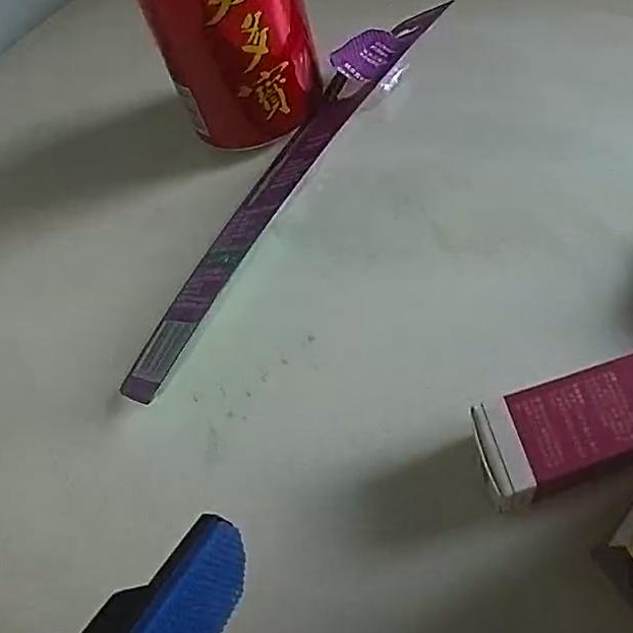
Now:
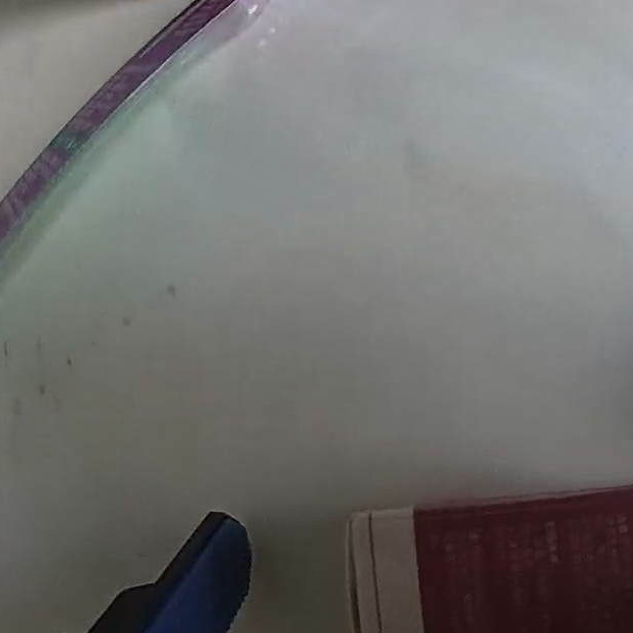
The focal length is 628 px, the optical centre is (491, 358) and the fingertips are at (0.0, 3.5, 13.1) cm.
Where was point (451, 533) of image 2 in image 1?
[525, 401]
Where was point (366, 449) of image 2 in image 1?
[455, 398]
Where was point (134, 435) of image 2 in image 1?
[303, 426]
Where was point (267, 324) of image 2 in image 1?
[374, 344]
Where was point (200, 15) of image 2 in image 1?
[288, 173]
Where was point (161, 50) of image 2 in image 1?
[269, 197]
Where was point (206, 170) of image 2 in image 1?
[311, 263]
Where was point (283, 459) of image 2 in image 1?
[403, 418]
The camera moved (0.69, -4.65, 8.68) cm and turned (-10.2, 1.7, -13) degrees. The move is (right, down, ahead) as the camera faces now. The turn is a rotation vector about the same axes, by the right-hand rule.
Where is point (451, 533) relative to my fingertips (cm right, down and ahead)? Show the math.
Same point in image 1: (525, 401)
Lens distortion: small
Without the rotation = (525, 401) rotated by (10.2, -1.7, 13) degrees = (509, 294)
Parallax in y = 294 - 533 = -239 px
Pixels from centre = 294 - 358 = -64 px
Depth = (focal length * move down - pixels from centre * move ahead) / parallax = (628 * (-4.65) - (-64) * 8.68) / (-239) = (-2920.2 - (-555.52)) / (-239) = -2364.68 / (-239) = 9.9 cm
Right of the camera = (x - centre x) * depth / focal length = (451 - 491) * 9.9 / 628 = -0.6 cm
Down from the camera = (y - centre y) * depth / focal length = (533 - 358) * 9.9 / 628 = 2.8 cm
Offset = (right, down, depth) - fingertips = (-0.6, 2.8, 9.9) - (0.0, 3.5, 13.1) = (-0.6, -0.7, -3.2) cm
If I closed now, would that point be between the fingertips? maybe
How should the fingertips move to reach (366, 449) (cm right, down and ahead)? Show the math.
Same point in image 1: (455, 398)
Lens distortion: small
Without the rotation = (455, 398) rotated by (10.2, -1.7, 13) degrees = (441, 275)
Parallax in y = 275 - 449 = -174 px
Pixels from centre = 275 - 358 = -83 px
Depth = (focal length * move down - pixels from centre * move ahead) / parallax = (628 * (-4.65) - (-83) * 8.68) / (-174) = (-2920.2 - (-720.44)) / (-174) = -2199.76 / (-174) = 12.6 cm
Right of the camera = (x - centre x) * depth / focal length = (366 - 491) * 12.6 / 628 = -2.5 cm
Down from the camera = (y - centre y) * depth / focal length = (449 - 358) * 12.6 / 628 = 1.8 cm
Offset = (right, down, depth) - fingertips = (-2.5, 1.8, 12.6) - (0.0, 3.5, 13.1) = (-2.5, -1.7, -0.5) cm
If I closed now, would that point be between the fingertips? maybe
